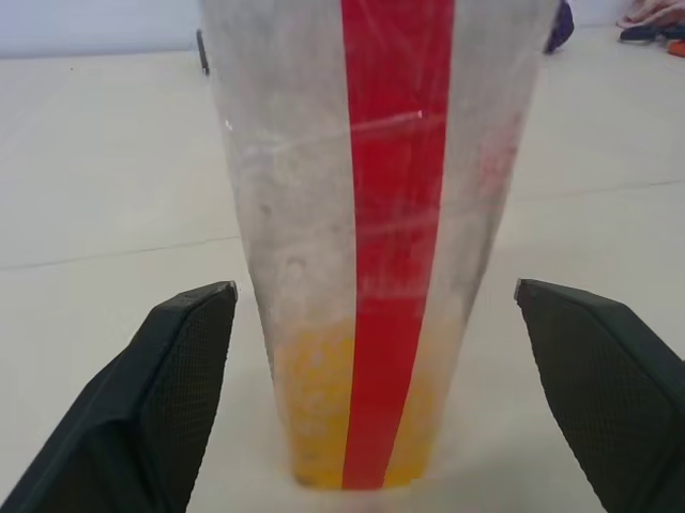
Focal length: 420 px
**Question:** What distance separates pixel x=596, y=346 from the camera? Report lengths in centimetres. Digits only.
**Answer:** 7.3

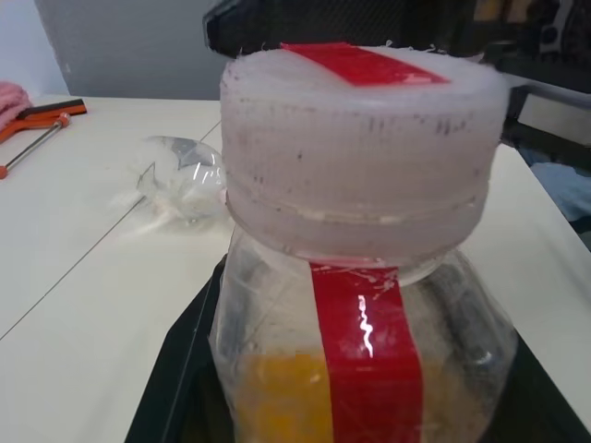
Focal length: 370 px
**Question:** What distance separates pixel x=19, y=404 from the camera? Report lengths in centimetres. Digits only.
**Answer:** 19.6

